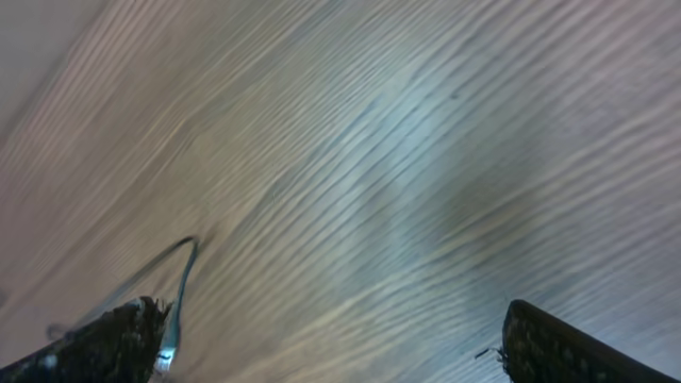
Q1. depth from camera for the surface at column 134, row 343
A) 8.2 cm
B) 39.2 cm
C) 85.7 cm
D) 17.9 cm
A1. A

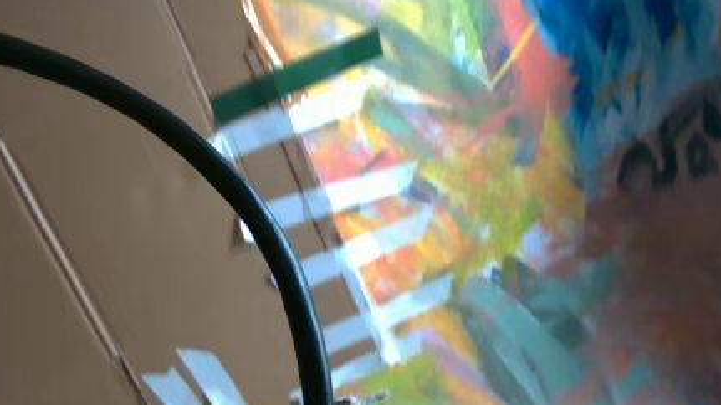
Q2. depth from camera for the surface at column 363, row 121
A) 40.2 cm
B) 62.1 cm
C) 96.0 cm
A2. C

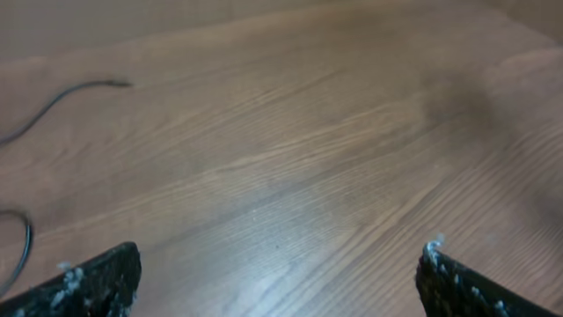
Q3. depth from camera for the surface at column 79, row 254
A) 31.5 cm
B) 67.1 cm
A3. A

